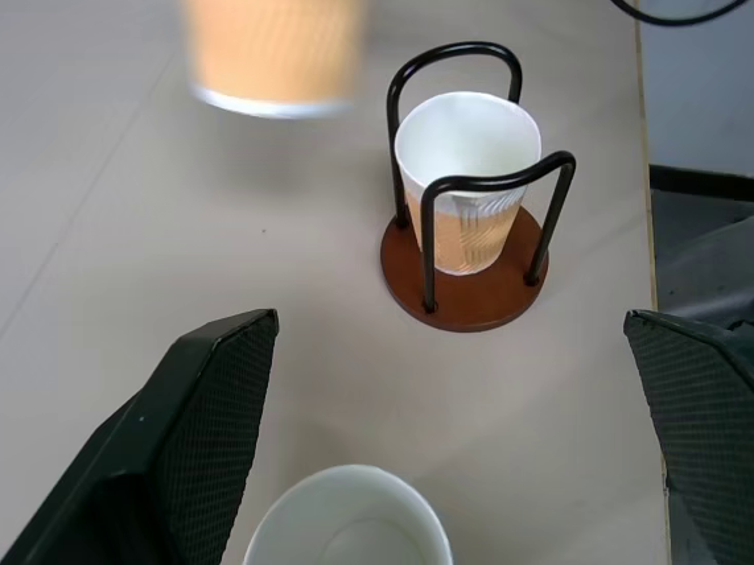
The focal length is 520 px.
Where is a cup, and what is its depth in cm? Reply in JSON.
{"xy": [350, 535], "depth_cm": 25.3}
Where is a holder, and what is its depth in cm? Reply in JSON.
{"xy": [482, 301], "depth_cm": 31.3}
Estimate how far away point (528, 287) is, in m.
0.315
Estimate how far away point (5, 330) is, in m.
0.340
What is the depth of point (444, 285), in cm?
32.0
